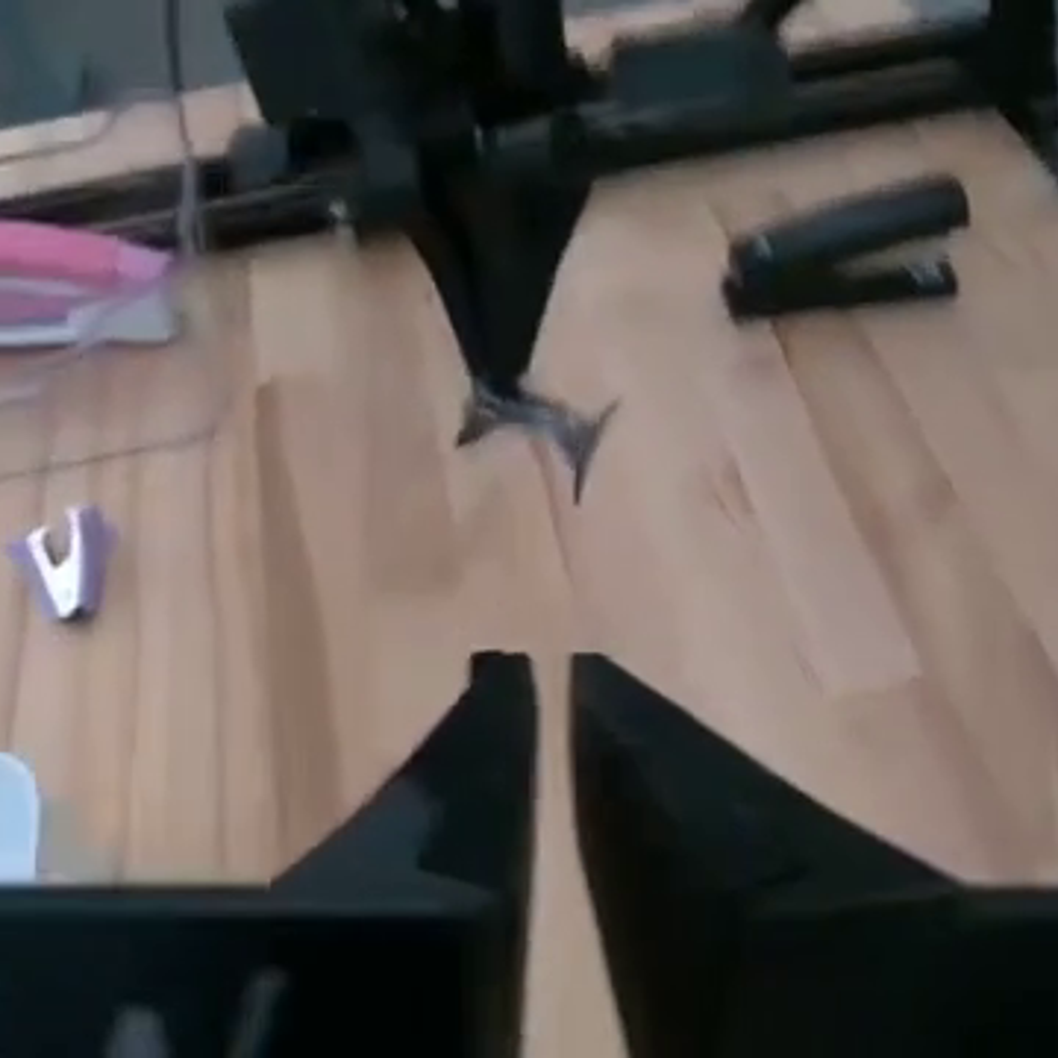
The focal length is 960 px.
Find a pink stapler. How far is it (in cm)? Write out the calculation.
Position in the image: (10, 283)
Edges: (1, 221), (1, 348)
Size in pixels = 348 - 221 = 127 px
Real size ≈ 7.2 cm
Depth = focal length * real size / size in pixels = 960 * 7.2 / 127 = 54.4 cm
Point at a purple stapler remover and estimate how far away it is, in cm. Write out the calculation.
Position in the image: (63, 577)
Edges: (33, 590), (110, 542)
Size in pixels = sqrt((110 - 33)^2 + (590 - 542)^2) = 91 px
Real size ≈ 4.2 cm
Depth = focal length * real size / size in pixels = 960 * 4.2 / 91 = 44.3 cm
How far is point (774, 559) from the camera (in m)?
0.429
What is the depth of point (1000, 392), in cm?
46.7
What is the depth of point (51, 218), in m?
0.611
